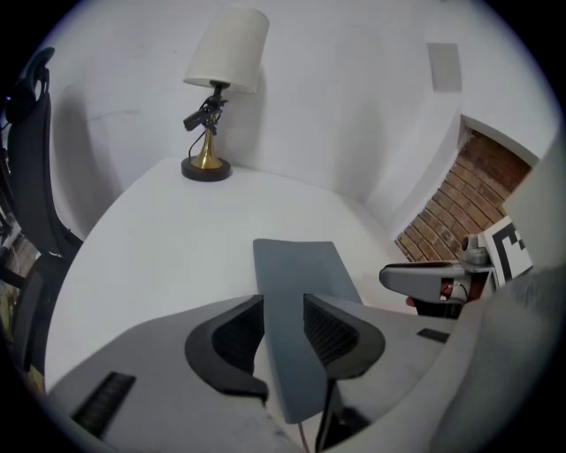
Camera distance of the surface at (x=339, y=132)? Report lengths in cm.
About 40.0 cm.
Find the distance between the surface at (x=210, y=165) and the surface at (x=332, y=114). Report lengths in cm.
Roughly 41.3 cm.
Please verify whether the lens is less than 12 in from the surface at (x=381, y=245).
no
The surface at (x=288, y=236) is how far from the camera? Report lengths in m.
Looks like 0.251 m.
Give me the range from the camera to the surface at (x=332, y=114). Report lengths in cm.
The surface at (x=332, y=114) sits about 35.4 cm away.
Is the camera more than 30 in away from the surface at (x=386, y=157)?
no
